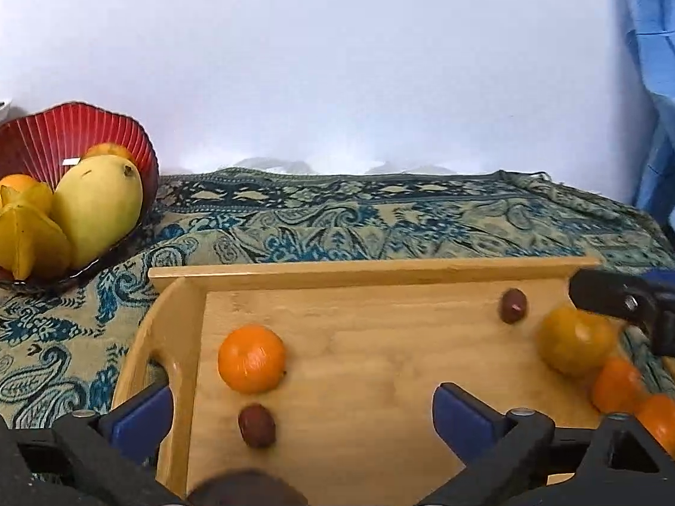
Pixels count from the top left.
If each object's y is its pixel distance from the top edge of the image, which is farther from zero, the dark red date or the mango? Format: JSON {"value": "the dark red date"}
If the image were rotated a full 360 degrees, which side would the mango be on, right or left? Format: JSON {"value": "left"}
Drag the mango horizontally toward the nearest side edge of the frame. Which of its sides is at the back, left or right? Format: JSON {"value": "right"}
